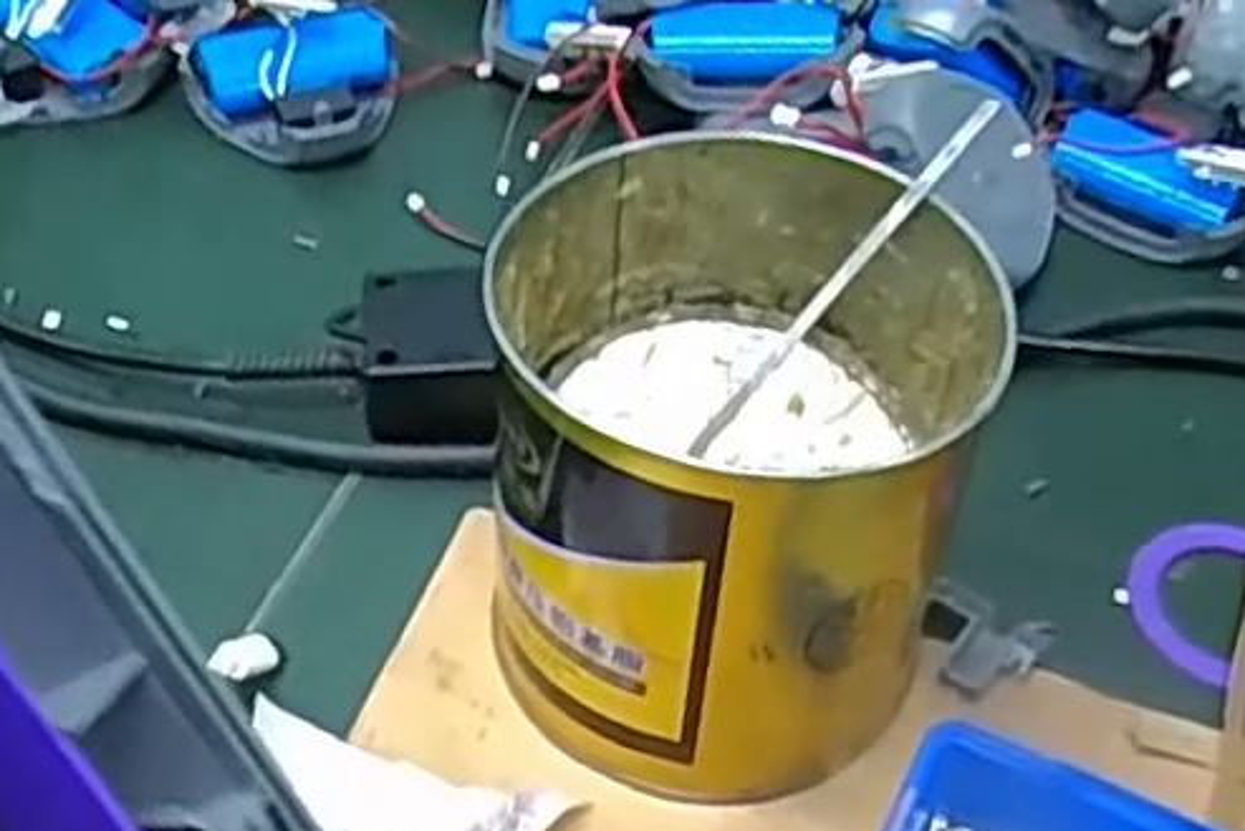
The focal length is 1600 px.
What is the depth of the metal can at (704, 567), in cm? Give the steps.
Endpoints: (748, 130), (748, 802)
Real size ≈ 17.5 cm
Size in the image = 802 − 130 = 672 px
Distance from the camera = focal length × real size / size in the image = 1600 × 17.5 / 672 = 41.7 cm
